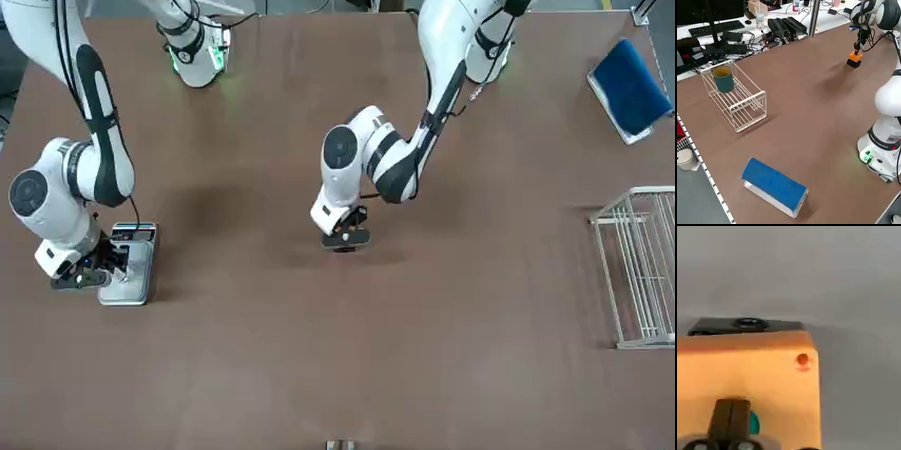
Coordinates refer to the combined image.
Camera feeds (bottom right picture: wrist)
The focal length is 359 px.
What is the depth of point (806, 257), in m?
0.227
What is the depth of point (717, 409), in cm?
13.8
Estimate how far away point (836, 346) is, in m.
0.235
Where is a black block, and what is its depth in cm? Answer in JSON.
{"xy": [719, 325], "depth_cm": 22.2}
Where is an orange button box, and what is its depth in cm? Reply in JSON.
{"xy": [678, 385], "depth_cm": 16.0}
